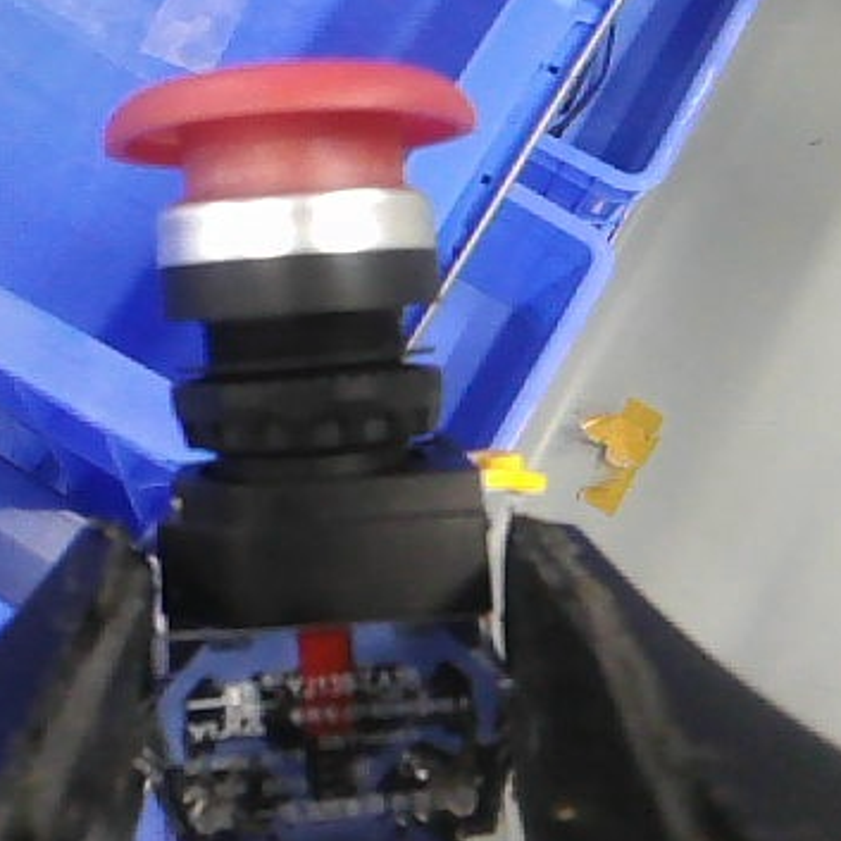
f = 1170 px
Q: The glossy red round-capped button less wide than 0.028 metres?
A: Yep
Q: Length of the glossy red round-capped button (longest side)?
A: Approximately 0.038 metres
